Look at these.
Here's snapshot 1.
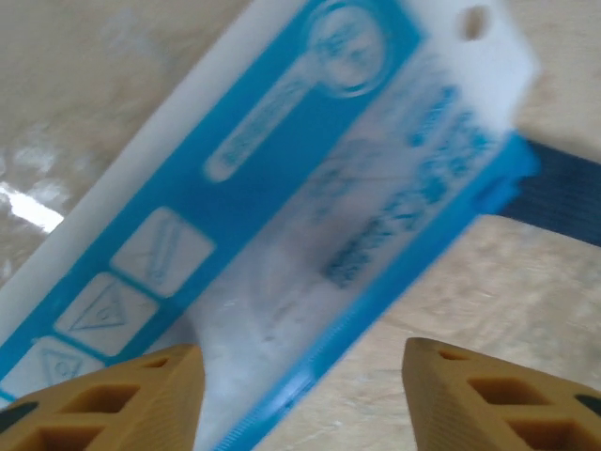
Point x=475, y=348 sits 14 cm from the camera.
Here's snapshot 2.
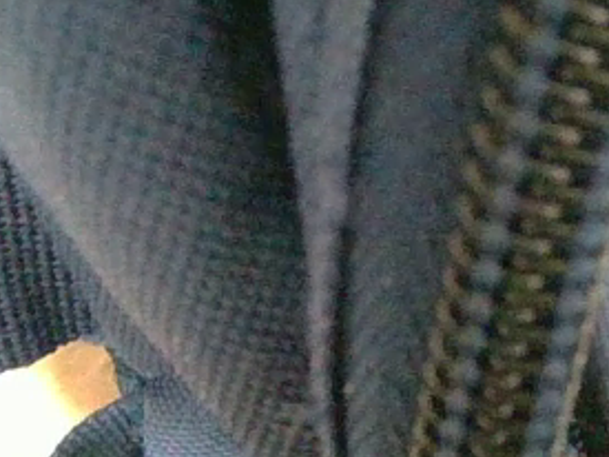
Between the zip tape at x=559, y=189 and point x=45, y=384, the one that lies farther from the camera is point x=45, y=384.
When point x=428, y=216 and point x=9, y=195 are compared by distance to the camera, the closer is point x=428, y=216.
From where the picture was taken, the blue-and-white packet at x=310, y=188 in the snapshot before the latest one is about 10 cm away.
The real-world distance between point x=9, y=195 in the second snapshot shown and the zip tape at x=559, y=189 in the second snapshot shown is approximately 7 cm.
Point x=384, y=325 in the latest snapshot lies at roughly 6 cm from the camera.
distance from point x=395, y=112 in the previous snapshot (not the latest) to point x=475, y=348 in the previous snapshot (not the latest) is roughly 10 cm
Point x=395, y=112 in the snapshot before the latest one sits 9 cm from the camera.
